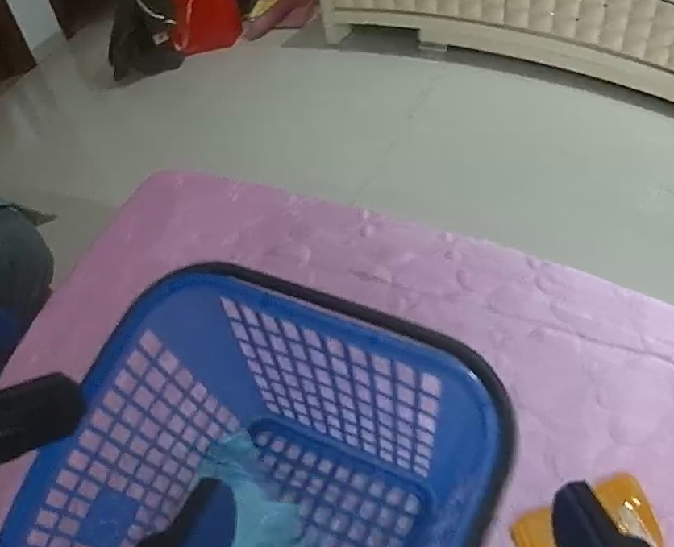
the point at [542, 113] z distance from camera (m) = 1.108
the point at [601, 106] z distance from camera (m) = 1.111
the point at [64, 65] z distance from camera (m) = 1.943
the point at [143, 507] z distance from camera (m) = 0.229
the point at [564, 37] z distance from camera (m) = 1.118
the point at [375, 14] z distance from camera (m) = 1.329
